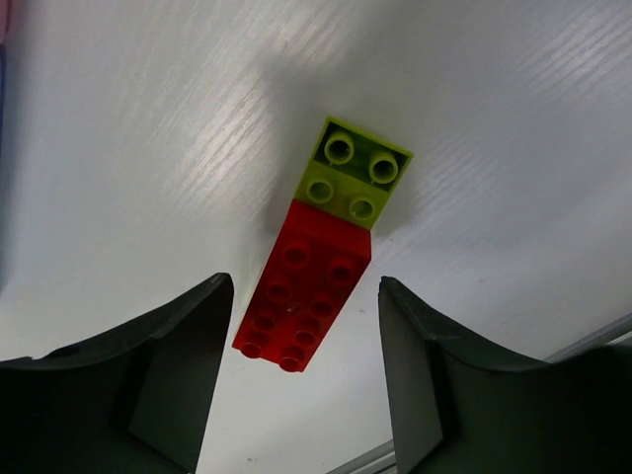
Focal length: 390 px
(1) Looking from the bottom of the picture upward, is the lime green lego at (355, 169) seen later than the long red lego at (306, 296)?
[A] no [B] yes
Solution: B
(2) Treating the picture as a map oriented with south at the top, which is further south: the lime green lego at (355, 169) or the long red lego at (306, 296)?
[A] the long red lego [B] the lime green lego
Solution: B
